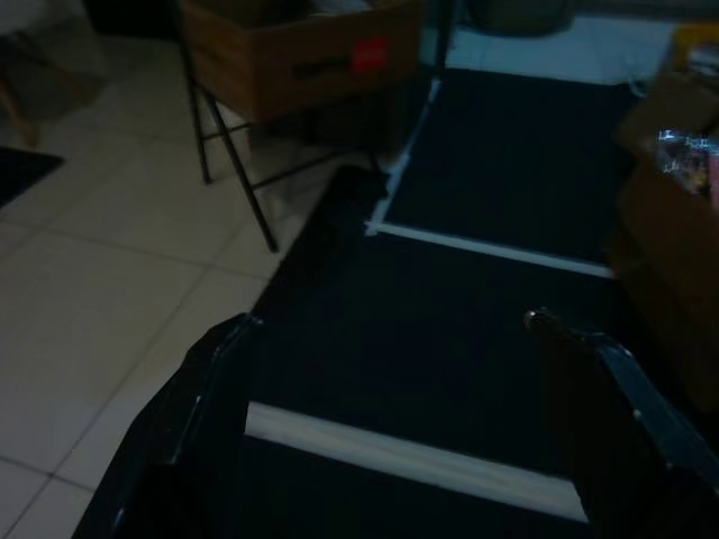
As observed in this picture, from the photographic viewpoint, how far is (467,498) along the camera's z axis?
765mm

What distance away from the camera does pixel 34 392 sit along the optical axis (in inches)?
35.99

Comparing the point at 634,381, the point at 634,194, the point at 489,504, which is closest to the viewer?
the point at 634,381

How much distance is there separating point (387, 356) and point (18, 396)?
742 millimetres

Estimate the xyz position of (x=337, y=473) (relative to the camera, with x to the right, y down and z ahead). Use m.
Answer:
(-0.046, 0.355, 0.790)

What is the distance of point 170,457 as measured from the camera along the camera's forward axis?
6.3 centimetres

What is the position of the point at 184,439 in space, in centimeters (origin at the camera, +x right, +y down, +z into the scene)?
(-2.6, 2.5, 6.6)

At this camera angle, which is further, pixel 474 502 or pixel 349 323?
pixel 349 323

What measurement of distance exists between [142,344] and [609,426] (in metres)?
1.059

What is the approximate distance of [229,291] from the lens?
43.22 inches

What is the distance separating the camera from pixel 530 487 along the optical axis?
2.540ft

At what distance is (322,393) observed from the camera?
2.911ft

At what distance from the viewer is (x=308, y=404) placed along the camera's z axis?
872 millimetres

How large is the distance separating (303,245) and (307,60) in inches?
18.35

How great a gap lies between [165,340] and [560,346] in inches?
40.42

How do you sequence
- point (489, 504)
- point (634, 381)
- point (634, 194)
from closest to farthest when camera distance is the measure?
1. point (634, 381)
2. point (489, 504)
3. point (634, 194)

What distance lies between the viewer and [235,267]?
115.5 cm

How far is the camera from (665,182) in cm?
91.0

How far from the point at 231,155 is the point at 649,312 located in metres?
1.014

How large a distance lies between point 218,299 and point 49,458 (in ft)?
1.432

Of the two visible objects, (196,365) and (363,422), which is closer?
(196,365)

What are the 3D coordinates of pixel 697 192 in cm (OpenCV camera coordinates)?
(61.7, -14.0, 84.8)

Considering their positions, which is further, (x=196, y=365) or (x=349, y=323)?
(x=349, y=323)
